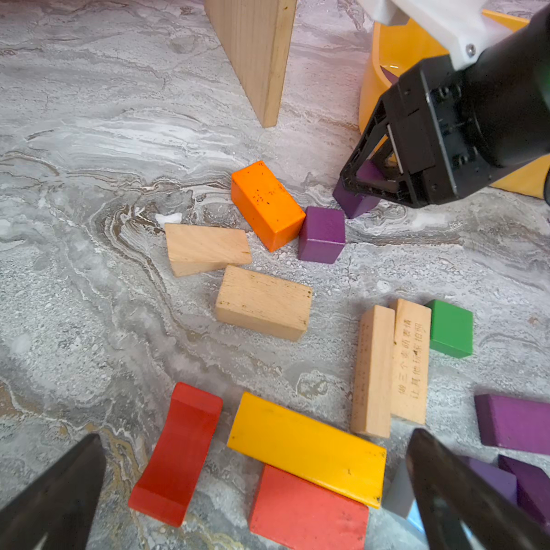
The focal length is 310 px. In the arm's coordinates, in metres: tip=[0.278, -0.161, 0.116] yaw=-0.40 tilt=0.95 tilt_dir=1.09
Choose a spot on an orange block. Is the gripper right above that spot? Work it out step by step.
Orange block: pixel (268, 207)
Going straight down, the gripper lands at: (239, 441)
Error right in the image ≈ 0.017 m
Error up in the image ≈ 0.145 m
Image right, in the arm's axes = (cos(yaw), sin(yaw)) = (cos(-0.40), sin(-0.40)) = (0.921, -0.389)
Image up, in the arm's axes = (-sin(yaw), cos(yaw)) = (0.389, 0.921)
Move = error right × image right + error up × image up = 0.017 × (0.921, -0.389) + 0.145 × (0.389, 0.921) = (0.072, 0.127) m
New position = tip + move = (0.278, -0.161) + (0.072, 0.127) = (0.350, -0.034) m
Length of the move = √(0.072² + 0.127²) = 0.146 m
Lined up (within 0.02 m)? 0.146 ≥ 0.02, so no
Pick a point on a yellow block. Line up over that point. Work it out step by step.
Yellow block: pixel (286, 440)
Going straight down, the gripper lands at: (239, 441)
Error right in the image ≈ 0.028 m
Error up in the image ≈ 0.001 m
Image right, in the arm's axes = (cos(yaw), sin(yaw)) = (cos(-0.40), sin(-0.40)) = (0.921, -0.389)
Image up, in the arm's axes = (-sin(yaw), cos(yaw)) = (0.389, 0.921)
Move = error right × image right + error up × image up = 0.028 × (0.921, -0.389) + 0.001 × (0.389, 0.921) = (0.026, -0.010) m
New position = tip + move = (0.278, -0.161) + (0.026, -0.010) = (0.304, -0.171) m
Length of the move = √(0.026² + (-0.010)²) = 0.028 m
Lined up before moving (within 0.02 m)? 0.028 ≥ 0.02, so no
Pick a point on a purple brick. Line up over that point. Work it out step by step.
Purple brick: pixel (522, 425)
Going straight down, the gripper lands at: (239, 441)
Error right in the image ≈ 0.181 m
Error up in the image ≈ 0.009 m
Image right, in the arm's axes = (cos(yaw), sin(yaw)) = (cos(-0.40), sin(-0.40)) = (0.921, -0.389)
Image up, in the arm's axes = (-sin(yaw), cos(yaw)) = (0.389, 0.921)
Move = error right × image right + error up × image up = 0.181 × (0.921, -0.389) + 0.009 × (0.389, 0.921) = (0.170, -0.062) m
New position = tip + move = (0.278, -0.161) + (0.170, -0.062) = (0.448, -0.223) m
Length of the move = √(0.170² + (-0.062)²) = 0.181 m
Lined up before moving (within 0.02 m)? 0.181 ≥ 0.02, so no
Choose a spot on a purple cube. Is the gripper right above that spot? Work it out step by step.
Purple cube: pixel (323, 232)
Going straight down, the gripper lands at: (239, 441)
Error right in the image ≈ 0.056 m
Error up in the image ≈ 0.126 m
Image right, in the arm's axes = (cos(yaw), sin(yaw)) = (cos(-0.40), sin(-0.40)) = (0.921, -0.389)
Image up, in the arm's axes = (-sin(yaw), cos(yaw)) = (0.389, 0.921)
Move = error right × image right + error up × image up = 0.056 × (0.921, -0.389) + 0.126 × (0.389, 0.921) = (0.101, 0.094) m
New position = tip + move = (0.278, -0.161) + (0.101, 0.094) = (0.379, -0.067) m
Length of the move = √(0.101² + 0.094²) = 0.138 m
Lined up (within 0.02 m)? 0.138 ≥ 0.02, so no
